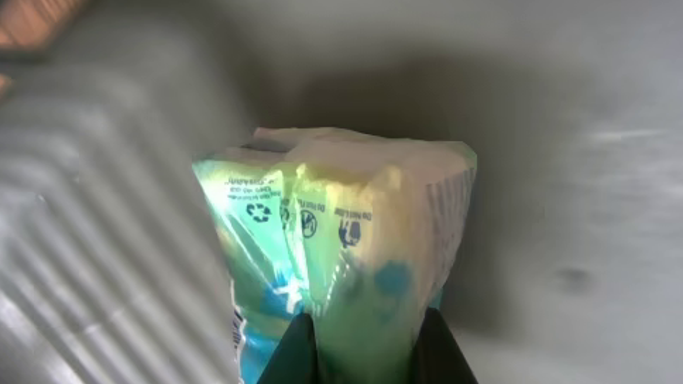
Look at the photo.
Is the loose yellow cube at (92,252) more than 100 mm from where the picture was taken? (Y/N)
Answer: no loose yellow cube visible
Please compute the straight-line distance between pixel (584,252) and pixel (680,261).
Answer: ~20 mm
Pick the farther one: pixel (426,191) or pixel (147,316).
Answer: pixel (147,316)
